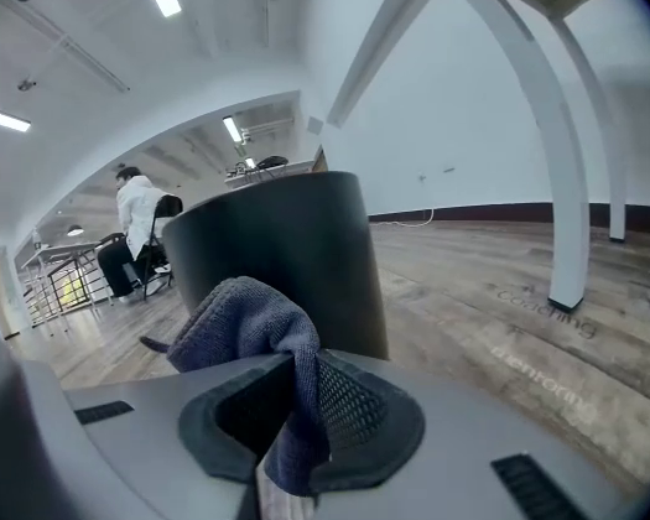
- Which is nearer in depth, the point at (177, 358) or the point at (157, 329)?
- The point at (177, 358).
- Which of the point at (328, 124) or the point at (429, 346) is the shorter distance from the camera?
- The point at (429, 346), I think.
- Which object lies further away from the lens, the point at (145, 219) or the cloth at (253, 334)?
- The point at (145, 219), by depth.
